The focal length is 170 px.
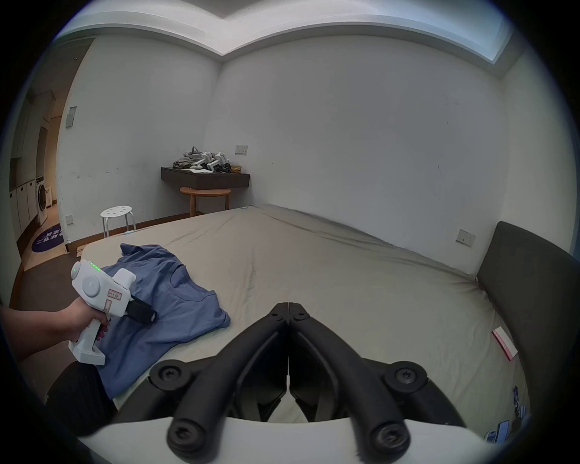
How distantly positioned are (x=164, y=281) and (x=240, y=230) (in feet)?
1.771

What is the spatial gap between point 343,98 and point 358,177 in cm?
66.3

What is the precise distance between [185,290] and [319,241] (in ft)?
2.383

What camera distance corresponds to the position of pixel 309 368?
6.7 cm

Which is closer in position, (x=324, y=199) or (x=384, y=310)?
(x=384, y=310)

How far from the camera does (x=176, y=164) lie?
4.958ft

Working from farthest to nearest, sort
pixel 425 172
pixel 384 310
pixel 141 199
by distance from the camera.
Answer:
pixel 141 199
pixel 425 172
pixel 384 310

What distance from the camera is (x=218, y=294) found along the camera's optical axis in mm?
449

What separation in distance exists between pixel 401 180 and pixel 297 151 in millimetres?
864

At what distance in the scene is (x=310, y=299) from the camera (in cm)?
50.8

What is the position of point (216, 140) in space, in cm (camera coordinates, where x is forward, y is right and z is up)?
(181.9, -91.7, 114.1)

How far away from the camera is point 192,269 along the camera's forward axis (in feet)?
1.718

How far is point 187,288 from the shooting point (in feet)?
1.398

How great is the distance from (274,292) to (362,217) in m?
0.985

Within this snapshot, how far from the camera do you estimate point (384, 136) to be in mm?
999

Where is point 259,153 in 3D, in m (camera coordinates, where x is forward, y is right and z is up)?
(1.554, -0.301, 0.774)

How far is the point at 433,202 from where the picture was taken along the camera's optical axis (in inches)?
36.75

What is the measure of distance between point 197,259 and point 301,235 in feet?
1.951

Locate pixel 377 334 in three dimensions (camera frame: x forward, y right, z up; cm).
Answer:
(38.9, 24.6, -28.9)

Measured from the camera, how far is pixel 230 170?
1.518 metres

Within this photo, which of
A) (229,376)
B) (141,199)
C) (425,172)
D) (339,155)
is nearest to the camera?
(229,376)

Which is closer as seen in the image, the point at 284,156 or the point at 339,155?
the point at 339,155

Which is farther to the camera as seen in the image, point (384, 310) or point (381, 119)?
point (381, 119)
